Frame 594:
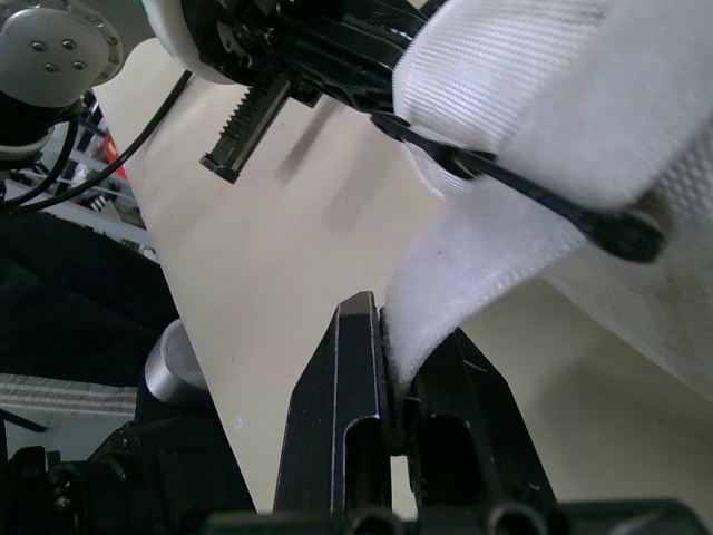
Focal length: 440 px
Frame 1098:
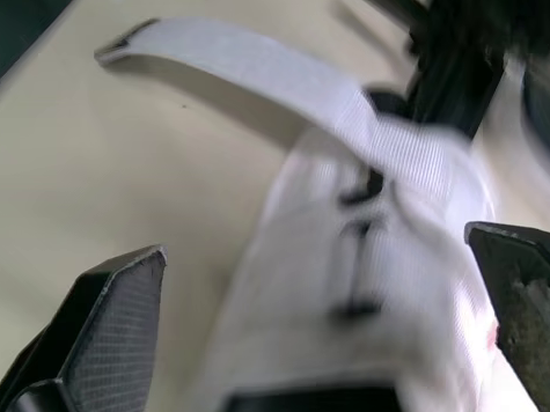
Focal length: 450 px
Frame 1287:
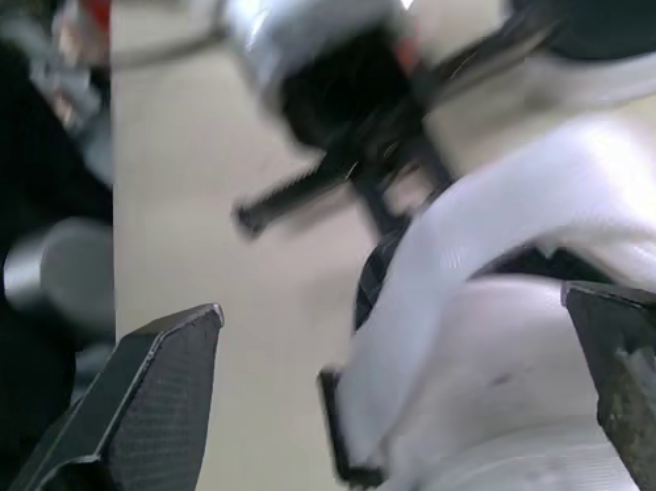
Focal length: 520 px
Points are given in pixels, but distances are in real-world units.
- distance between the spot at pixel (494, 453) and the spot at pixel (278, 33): 13 cm
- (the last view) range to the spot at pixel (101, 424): 6 cm
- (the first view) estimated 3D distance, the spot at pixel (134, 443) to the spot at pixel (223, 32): 28 cm
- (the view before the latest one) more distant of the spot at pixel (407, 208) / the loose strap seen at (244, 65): the loose strap seen at (244, 65)
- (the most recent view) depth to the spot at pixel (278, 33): 15 cm
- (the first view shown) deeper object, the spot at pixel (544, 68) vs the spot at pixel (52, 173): the spot at pixel (52, 173)
